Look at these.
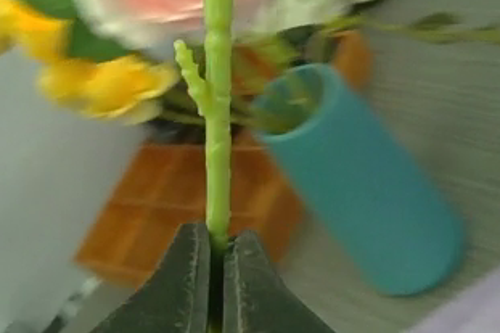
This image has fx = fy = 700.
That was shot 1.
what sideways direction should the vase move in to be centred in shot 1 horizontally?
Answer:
left
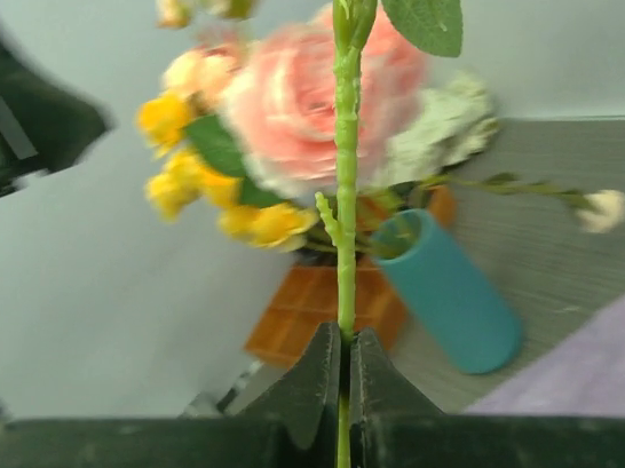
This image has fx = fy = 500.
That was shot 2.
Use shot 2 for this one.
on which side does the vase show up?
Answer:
right
